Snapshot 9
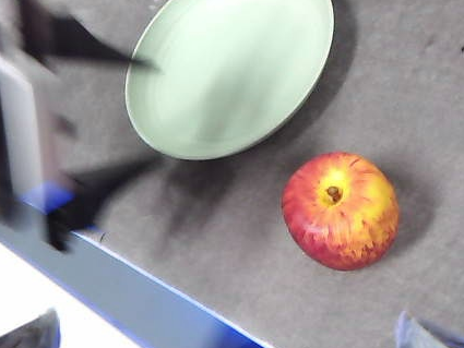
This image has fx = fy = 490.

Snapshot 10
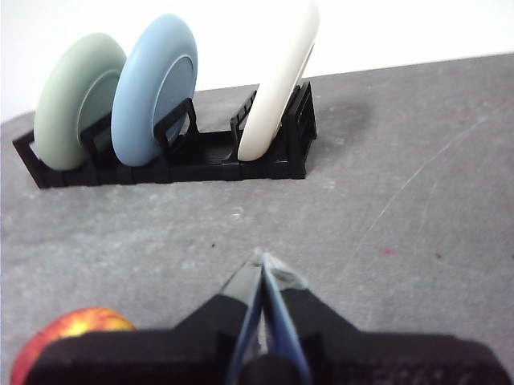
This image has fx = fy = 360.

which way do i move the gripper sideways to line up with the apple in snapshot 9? right
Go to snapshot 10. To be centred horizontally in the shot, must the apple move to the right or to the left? right
